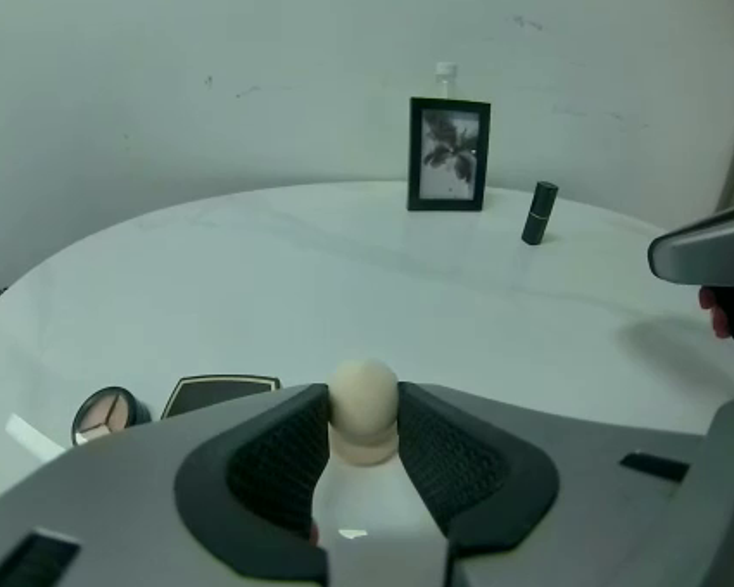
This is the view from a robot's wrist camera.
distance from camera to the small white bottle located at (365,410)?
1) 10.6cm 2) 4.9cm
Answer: 1
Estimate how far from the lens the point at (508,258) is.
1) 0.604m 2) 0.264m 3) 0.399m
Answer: 2
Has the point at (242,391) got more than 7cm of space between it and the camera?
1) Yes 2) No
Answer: 1
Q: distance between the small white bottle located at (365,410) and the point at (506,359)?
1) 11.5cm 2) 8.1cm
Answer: 1
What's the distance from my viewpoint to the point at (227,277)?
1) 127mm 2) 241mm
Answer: 2
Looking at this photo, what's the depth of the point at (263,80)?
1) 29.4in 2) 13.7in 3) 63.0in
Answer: 2
